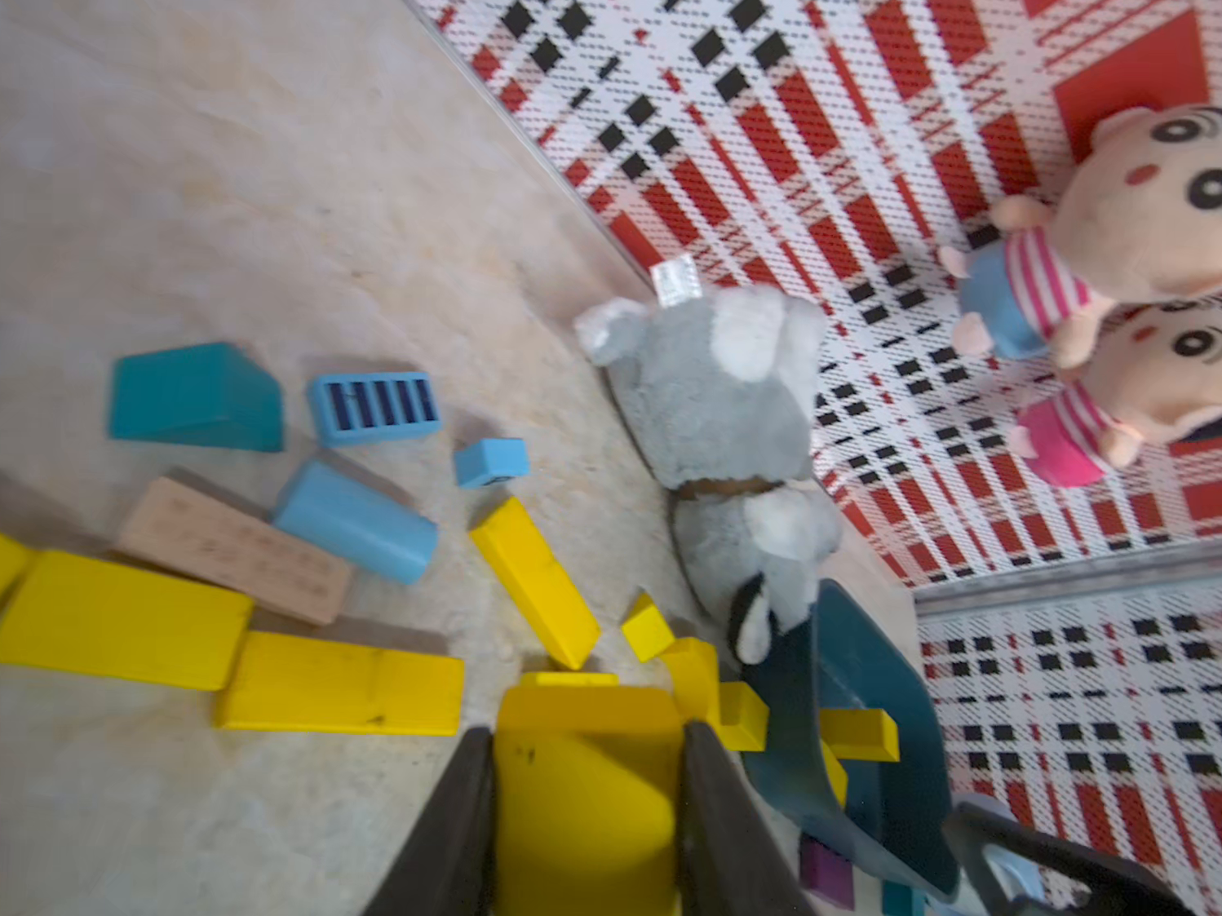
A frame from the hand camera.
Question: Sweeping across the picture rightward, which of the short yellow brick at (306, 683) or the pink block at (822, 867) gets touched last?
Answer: the pink block

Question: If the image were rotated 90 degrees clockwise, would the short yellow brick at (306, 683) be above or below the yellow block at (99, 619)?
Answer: below

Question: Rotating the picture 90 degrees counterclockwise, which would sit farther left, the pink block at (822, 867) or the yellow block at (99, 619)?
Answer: the yellow block

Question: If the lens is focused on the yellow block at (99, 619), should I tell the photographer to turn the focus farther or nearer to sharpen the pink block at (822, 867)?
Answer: farther

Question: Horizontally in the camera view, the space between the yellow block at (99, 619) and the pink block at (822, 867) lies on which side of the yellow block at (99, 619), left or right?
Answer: right

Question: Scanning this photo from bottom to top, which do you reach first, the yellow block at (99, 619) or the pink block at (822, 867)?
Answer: the pink block

